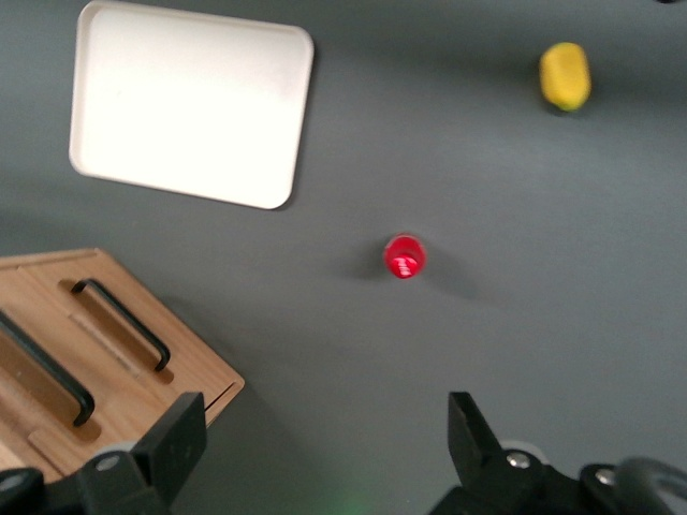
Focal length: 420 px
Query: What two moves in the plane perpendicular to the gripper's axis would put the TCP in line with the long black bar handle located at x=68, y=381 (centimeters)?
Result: Left 28.3 centimeters; down 10.9 centimeters
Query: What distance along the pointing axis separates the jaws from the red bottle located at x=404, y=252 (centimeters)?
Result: ~31.5 centimeters
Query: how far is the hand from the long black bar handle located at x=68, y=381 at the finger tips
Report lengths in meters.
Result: ~0.398 meters
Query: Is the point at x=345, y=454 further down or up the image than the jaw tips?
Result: Down
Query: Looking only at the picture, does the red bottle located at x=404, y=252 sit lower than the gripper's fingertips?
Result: No
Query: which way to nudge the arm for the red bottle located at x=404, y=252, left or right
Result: Right
